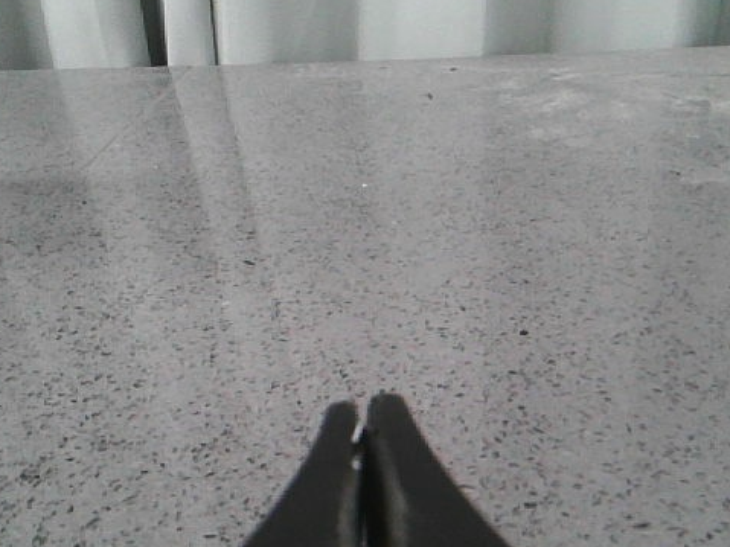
Question: Compared to the surface at (101, 165), how much farther from the lens is the surface at (616, 52), in millimeters? Use a full sentence.
Answer: Compared with the surface at (101, 165), the surface at (616, 52) is farther from the lens by 177 mm.

Question: Let me know whether the surface at (156, 15) is farther from the camera than 400 mm. Return a boolean.
Answer: True

Question: In terms of depth, which comes first from the camera: the surface at (599, 230) or the surface at (131, 186)? Use a full sentence.
Answer: For the surface at (599, 230) versus the surface at (131, 186), closer to the camera is the surface at (599, 230).

Question: How far off is the surface at (197, 354) from whoever took this picture, in millimeters? Use a full sentence.
Answer: The camera sees the surface at (197, 354) at a depth of 276 mm.

Question: How far is the surface at (150, 204) from where the picture was taken, in millimeters? Use a full sentence.
Answer: Along the camera's viewing axis, the surface at (150, 204) is 397 mm out.

Question: The surface at (131, 186) to the surface at (197, 354), how far, in millimeters? Use a full sentence.
Answer: The distance from the surface at (131, 186) to the surface at (197, 354) is 178 mm.

